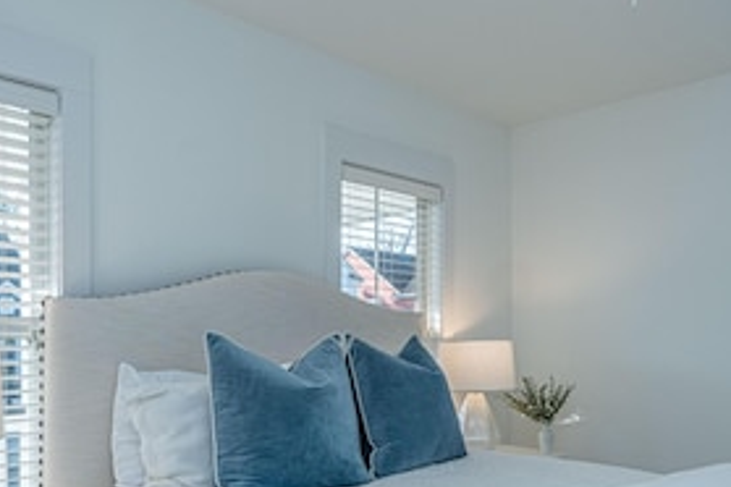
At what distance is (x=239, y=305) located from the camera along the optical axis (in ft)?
9.37

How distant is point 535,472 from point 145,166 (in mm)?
1852

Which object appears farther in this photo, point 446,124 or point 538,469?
point 446,124

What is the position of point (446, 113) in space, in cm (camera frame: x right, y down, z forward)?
(48, -71, 409)

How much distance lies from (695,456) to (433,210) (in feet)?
6.38

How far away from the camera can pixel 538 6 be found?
2914 millimetres

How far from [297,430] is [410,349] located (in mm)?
903

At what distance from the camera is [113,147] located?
2.77 m

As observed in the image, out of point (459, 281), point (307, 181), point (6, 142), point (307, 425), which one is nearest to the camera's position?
point (307, 425)

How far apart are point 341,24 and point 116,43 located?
35.9 inches

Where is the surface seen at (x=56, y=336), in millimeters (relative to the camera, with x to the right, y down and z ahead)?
(-984, 321, 2397)

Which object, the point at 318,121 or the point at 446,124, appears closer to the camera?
the point at 318,121

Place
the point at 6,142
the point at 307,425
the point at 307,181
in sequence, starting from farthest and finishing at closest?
the point at 307,181
the point at 6,142
the point at 307,425

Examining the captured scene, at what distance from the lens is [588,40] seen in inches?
126

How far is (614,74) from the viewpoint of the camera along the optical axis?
357 cm

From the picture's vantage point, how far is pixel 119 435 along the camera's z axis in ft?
7.74

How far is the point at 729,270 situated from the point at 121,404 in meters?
2.85

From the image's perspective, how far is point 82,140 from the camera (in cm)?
267

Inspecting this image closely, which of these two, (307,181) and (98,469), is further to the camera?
(307,181)

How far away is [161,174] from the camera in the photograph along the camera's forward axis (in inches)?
113

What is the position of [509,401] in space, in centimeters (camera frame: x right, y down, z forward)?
(87, 96, 404)

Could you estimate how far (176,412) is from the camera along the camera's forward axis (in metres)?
2.24

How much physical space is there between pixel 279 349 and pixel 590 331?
1.95 meters
